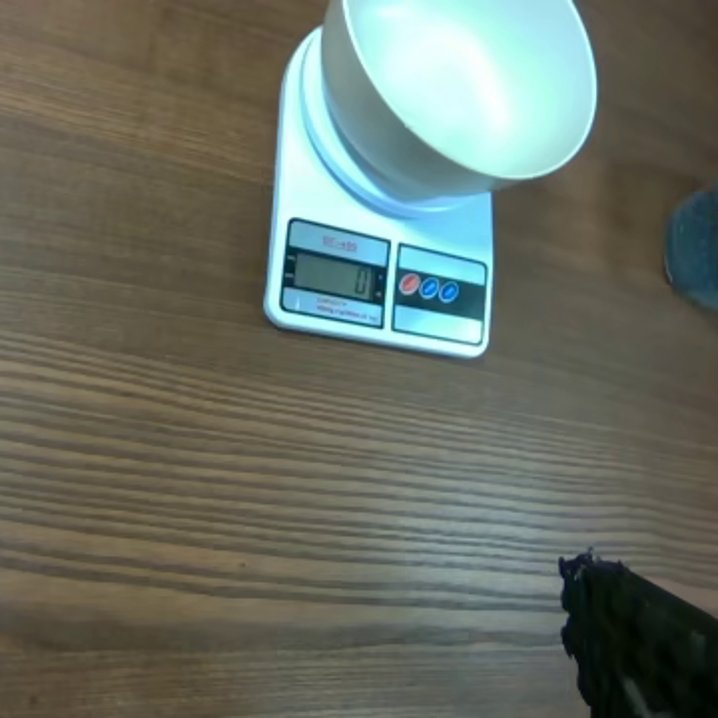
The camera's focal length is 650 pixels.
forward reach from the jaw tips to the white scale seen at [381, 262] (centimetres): 31
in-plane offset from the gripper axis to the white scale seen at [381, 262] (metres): right 0.06; down 0.05
